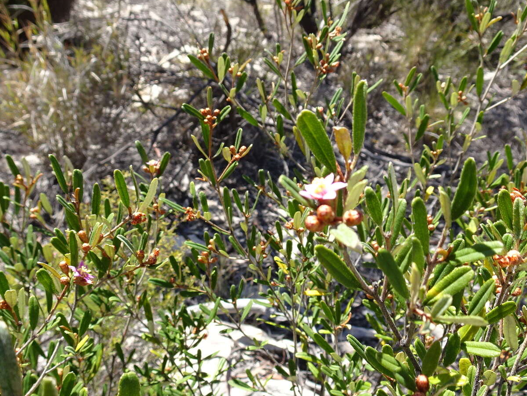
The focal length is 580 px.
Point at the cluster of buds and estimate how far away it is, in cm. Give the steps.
Position in the image: (330, 218)
Edges: (303, 220), (362, 215)
Span in the image = sqrt((362 - 303)^2 + (220 - 215)^2) = 59 px
True span ≈ 2.8 cm
Distance = focal length * true span / span in the image = 580 * 2.8 / 59 = 27.5 cm
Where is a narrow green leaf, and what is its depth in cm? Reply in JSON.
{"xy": [5, 364], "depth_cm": 26.0}
